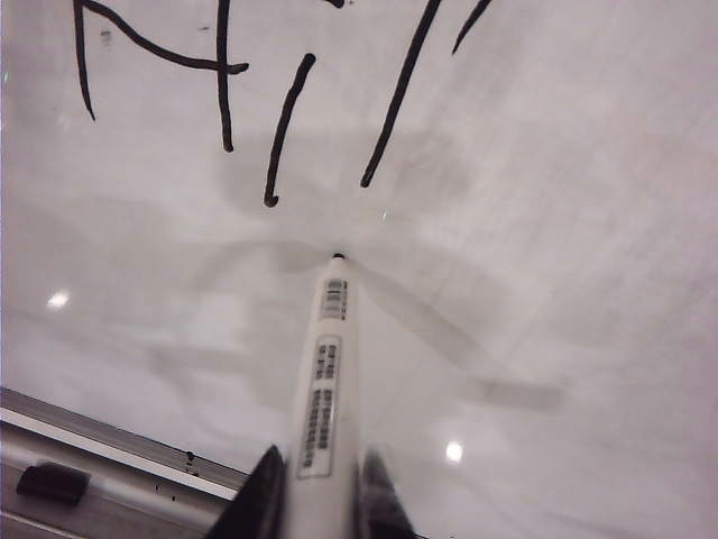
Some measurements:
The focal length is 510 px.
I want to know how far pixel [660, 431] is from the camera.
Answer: 0.224m
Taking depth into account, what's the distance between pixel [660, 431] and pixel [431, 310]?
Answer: 0.118m
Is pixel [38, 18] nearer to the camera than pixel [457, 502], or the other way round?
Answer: Pixel [38, 18]
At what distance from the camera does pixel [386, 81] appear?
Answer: 0.151m
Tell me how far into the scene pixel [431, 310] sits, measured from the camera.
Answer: 0.202m
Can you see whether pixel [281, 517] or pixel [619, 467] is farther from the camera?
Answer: Pixel [619, 467]
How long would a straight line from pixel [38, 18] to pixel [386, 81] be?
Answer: 0.109m
